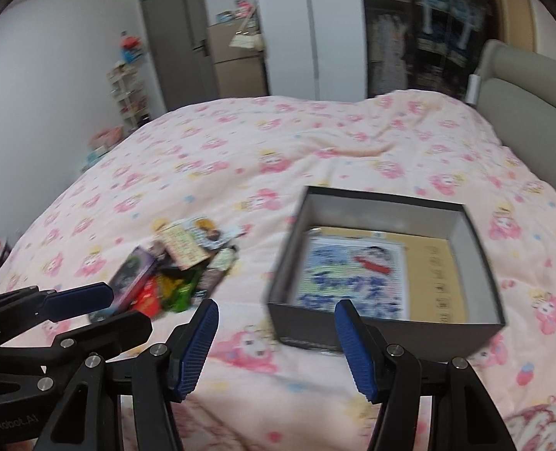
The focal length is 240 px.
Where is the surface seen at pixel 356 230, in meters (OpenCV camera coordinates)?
(0.146, 0.009, 0.424)

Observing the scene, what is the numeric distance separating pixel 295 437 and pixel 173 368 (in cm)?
21.6

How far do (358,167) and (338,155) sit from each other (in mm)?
86

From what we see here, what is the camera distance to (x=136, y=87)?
6.352 feet

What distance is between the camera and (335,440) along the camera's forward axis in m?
0.165

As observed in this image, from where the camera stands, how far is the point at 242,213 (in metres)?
0.506

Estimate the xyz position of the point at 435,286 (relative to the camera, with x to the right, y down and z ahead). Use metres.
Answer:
(0.251, 0.093, 0.309)

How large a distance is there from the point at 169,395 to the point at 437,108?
1.146m

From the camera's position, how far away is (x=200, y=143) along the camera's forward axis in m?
0.812

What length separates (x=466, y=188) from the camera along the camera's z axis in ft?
1.327

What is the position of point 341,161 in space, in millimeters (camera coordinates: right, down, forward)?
(176, -180, 632)

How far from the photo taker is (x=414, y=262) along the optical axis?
1.151 feet

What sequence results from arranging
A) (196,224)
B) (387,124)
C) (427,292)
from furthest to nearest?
(387,124) → (196,224) → (427,292)

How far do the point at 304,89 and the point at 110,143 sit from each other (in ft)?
5.824

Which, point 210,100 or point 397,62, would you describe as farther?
point 210,100

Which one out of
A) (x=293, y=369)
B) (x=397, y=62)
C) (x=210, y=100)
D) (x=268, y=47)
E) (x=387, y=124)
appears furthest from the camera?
(x=210, y=100)

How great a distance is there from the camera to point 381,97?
895mm

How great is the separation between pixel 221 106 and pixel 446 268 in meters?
1.168

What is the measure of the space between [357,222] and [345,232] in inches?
1.10

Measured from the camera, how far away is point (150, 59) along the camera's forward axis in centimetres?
205.9

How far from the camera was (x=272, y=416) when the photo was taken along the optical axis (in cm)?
19.6

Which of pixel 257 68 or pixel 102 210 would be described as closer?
pixel 102 210

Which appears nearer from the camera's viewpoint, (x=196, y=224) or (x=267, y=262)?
(x=267, y=262)
